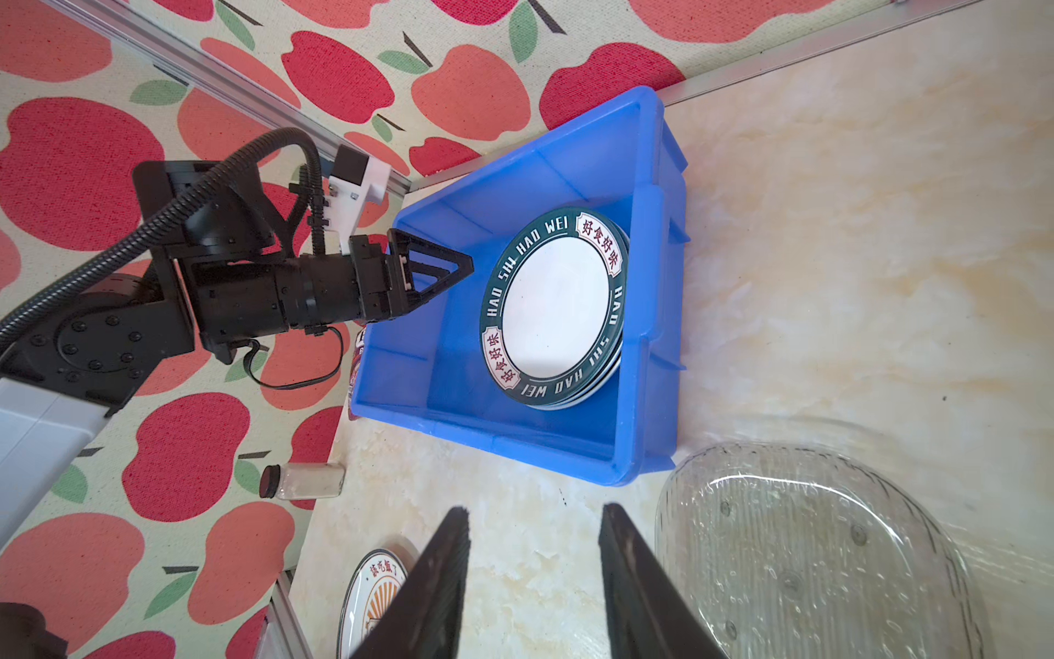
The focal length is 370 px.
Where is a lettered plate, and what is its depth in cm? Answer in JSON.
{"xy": [561, 308], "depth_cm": 35.6}
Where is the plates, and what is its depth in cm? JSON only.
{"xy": [571, 396], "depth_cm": 30.4}
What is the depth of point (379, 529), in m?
0.50
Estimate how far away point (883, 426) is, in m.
0.20
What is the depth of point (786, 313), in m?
0.25
